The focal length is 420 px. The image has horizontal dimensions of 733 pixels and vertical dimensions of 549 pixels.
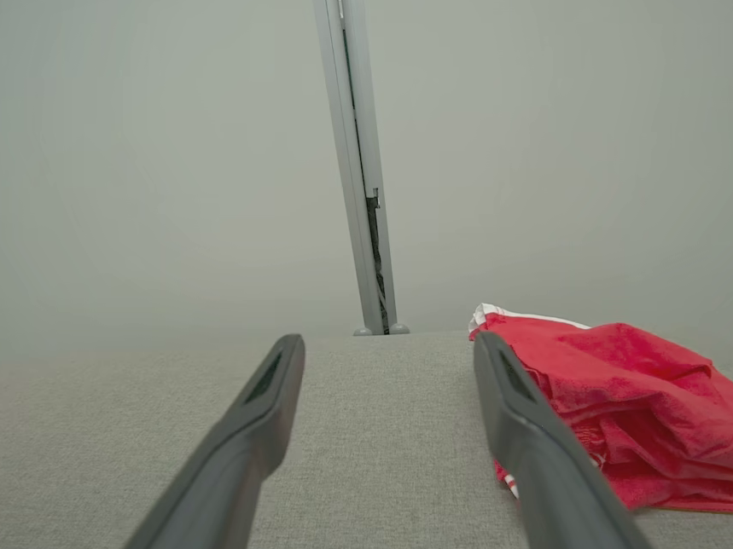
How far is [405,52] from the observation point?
680mm

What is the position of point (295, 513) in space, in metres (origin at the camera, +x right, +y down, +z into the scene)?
(-0.047, 0.158, 0.267)

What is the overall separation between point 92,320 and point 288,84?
0.619m

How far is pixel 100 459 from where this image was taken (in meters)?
0.350

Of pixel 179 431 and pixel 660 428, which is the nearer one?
pixel 660 428

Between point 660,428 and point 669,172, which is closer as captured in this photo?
point 660,428

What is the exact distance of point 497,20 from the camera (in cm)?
64.7

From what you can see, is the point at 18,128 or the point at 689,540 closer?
the point at 689,540

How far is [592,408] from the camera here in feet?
0.755

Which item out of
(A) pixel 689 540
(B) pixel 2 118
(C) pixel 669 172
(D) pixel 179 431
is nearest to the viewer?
(A) pixel 689 540

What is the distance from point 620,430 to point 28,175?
99.0cm

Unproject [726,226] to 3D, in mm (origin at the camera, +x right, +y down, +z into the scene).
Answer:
(602, -82, 676)

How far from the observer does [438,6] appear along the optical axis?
0.654m

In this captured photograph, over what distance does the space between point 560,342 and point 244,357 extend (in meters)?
0.355

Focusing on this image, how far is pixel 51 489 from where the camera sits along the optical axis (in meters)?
0.321

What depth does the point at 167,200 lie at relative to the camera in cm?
78.7

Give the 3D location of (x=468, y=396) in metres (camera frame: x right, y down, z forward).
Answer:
(0.090, 0.108, 0.361)

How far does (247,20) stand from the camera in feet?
2.258

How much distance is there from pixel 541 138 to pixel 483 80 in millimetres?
130

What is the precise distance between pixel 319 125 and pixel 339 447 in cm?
55.8

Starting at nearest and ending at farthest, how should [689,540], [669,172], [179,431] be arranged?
[689,540] < [179,431] < [669,172]

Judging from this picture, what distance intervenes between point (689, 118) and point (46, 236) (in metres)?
1.144

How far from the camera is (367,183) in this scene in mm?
750
